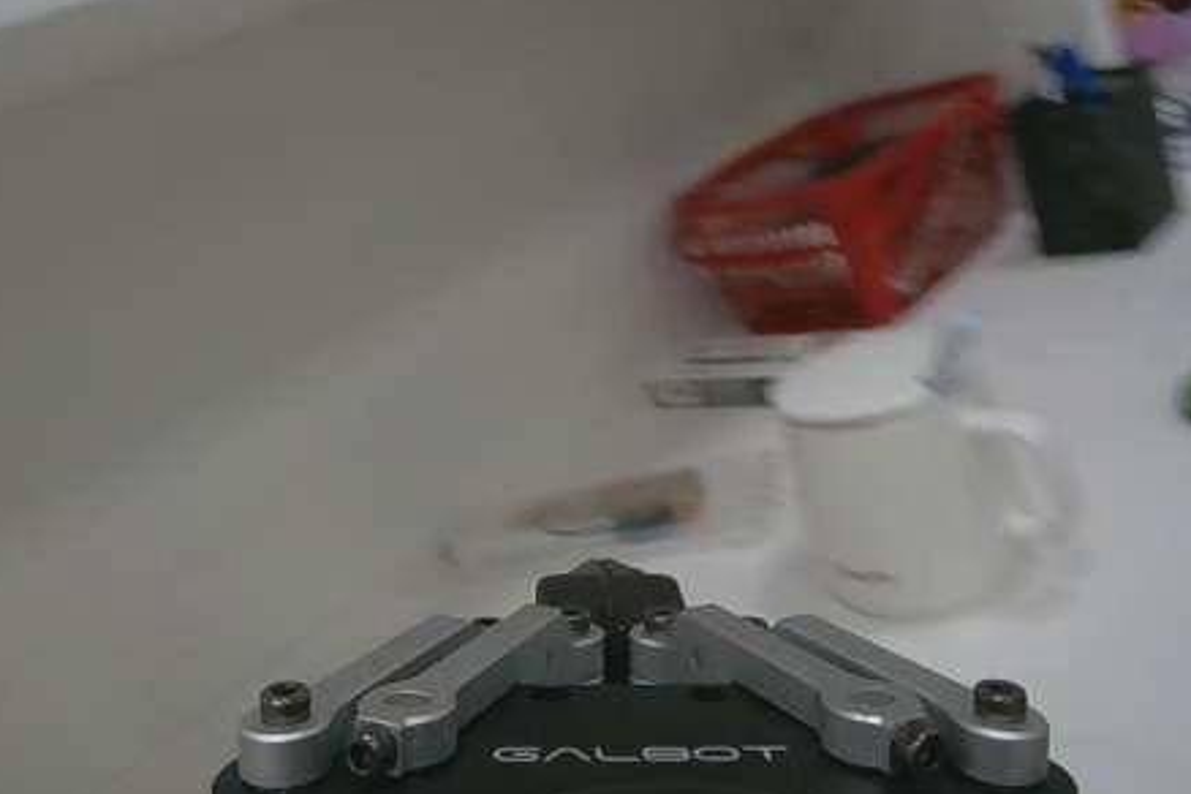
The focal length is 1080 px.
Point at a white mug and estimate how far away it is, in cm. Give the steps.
Location: (895, 482)
Edge pixels: (879, 334), (971, 610)
Size in pixels = sqrt((971 - 879)^2 + (610 - 334)^2) = 291 px
Real size: about 11.7 cm
Distance from the camera = focal length * real size / size in pixels = 1080 * 11.7 / 291 = 43.4 cm
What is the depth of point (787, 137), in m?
0.885
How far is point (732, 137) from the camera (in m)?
0.859
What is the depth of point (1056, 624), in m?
0.399
